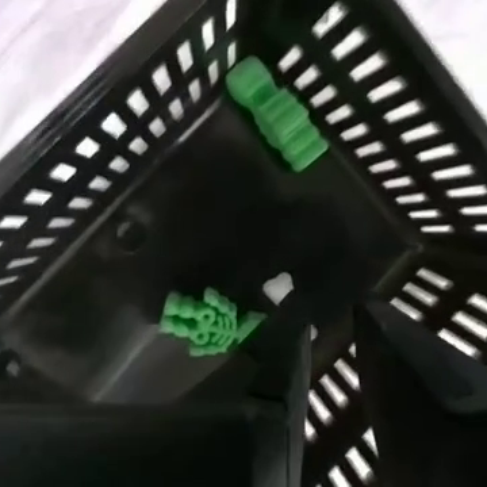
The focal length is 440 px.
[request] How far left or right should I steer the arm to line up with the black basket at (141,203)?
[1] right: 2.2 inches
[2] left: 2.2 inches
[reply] 2
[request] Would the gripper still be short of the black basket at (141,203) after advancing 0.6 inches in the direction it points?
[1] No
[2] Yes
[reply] 2
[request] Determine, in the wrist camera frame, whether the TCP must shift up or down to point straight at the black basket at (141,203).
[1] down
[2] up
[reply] 2
